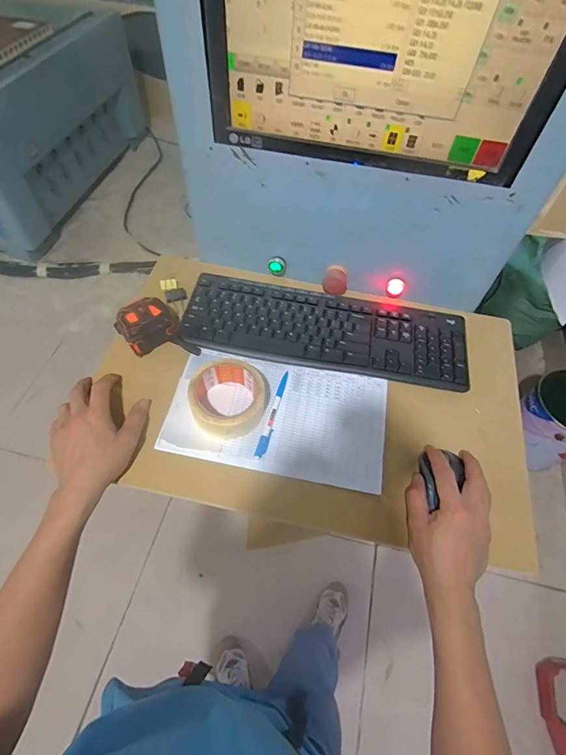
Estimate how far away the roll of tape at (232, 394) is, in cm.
51.4
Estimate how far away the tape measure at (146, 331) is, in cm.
57.8
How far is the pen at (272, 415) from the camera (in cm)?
53.2
